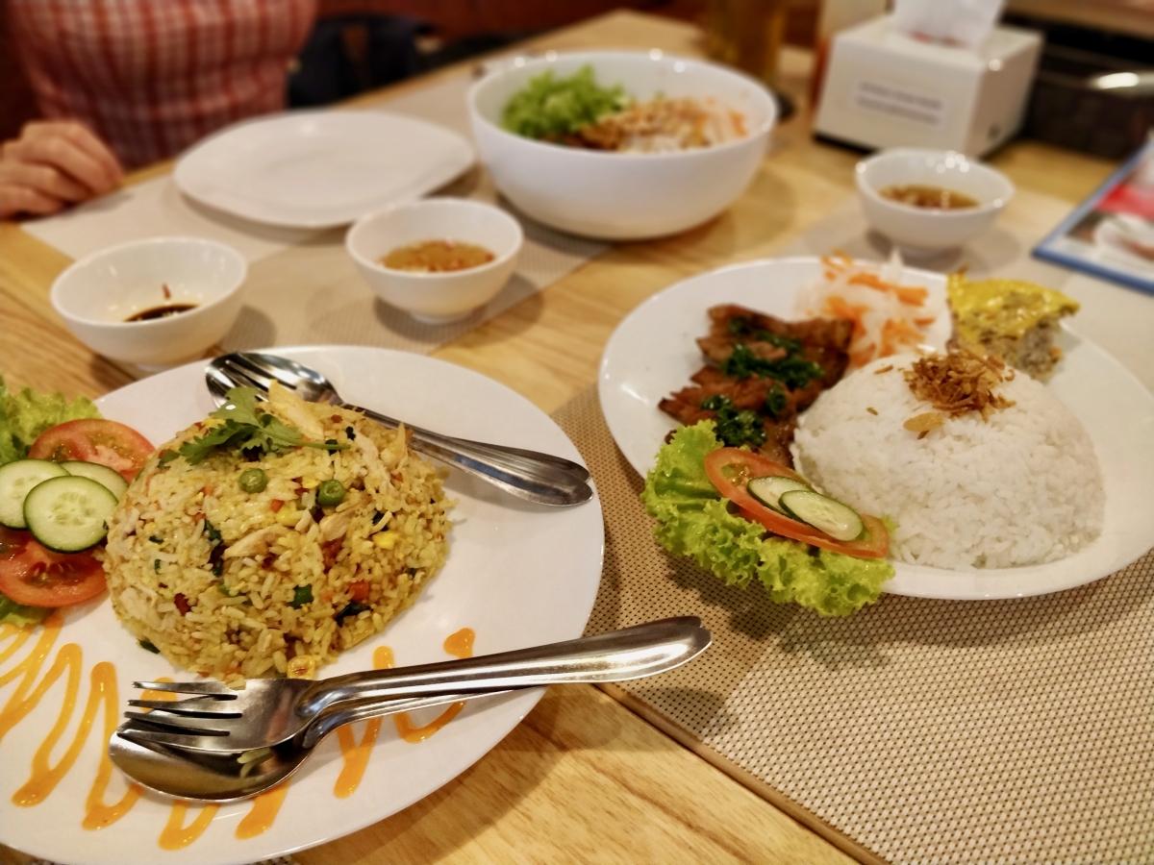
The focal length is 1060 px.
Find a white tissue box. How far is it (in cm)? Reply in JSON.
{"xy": [925, 88], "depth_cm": 66.2}
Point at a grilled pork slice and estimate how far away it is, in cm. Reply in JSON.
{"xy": [760, 375], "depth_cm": 47.0}
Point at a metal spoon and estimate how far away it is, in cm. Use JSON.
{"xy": [293, 750], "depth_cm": 33.8}
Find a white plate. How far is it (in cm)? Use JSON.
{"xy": [321, 166], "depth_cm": 66.4}
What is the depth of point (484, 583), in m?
0.390
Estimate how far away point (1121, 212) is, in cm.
62.4
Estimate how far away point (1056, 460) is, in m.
0.410
